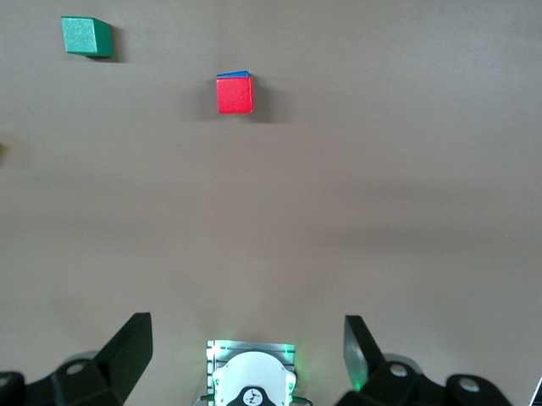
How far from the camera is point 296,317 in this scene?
0.693 m

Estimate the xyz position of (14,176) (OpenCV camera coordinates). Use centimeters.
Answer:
(-47.7, -5.2, 60.0)

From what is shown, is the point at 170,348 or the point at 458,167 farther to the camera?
the point at 170,348

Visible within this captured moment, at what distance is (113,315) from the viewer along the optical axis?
0.693 metres

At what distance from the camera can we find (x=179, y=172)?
1.961 feet

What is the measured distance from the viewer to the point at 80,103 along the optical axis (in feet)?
1.838

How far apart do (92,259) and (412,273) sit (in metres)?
0.645

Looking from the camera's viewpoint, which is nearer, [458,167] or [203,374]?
[458,167]

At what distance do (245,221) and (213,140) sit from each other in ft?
0.527

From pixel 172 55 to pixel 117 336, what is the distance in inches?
20.41

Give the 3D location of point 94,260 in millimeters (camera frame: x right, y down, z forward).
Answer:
(-359, 114, 653)

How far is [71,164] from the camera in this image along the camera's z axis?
1.946ft

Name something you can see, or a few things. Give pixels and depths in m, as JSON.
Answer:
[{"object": "red block", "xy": [235, 95], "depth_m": 0.500}, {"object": "blue block", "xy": [233, 74], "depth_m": 0.506}]

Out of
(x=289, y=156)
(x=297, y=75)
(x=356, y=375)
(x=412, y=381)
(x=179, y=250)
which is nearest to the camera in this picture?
(x=412, y=381)

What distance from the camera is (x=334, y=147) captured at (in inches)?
22.99

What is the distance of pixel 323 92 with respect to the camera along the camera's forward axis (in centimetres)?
55.5

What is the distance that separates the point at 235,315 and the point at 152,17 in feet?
1.877

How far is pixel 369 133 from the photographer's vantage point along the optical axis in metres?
0.576
